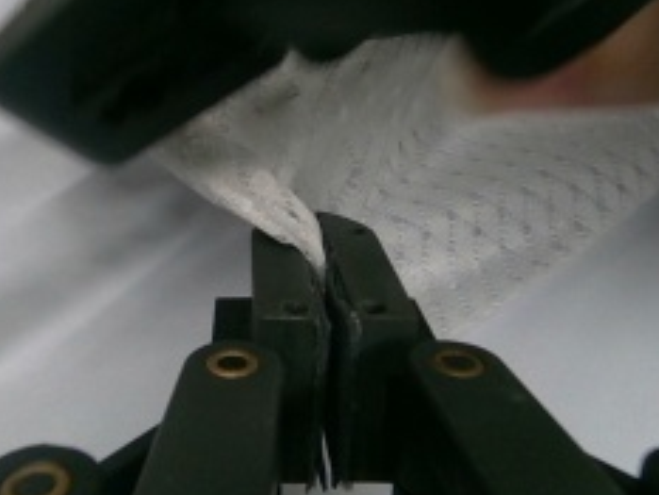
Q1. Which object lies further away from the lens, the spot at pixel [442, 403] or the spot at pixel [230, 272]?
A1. The farther one is the spot at pixel [230, 272].

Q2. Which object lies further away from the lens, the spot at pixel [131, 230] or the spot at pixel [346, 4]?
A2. The farther one is the spot at pixel [131, 230].

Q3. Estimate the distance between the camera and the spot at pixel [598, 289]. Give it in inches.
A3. The depth is 5.2 inches.

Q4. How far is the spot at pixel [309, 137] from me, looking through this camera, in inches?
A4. Its depth is about 4.6 inches.

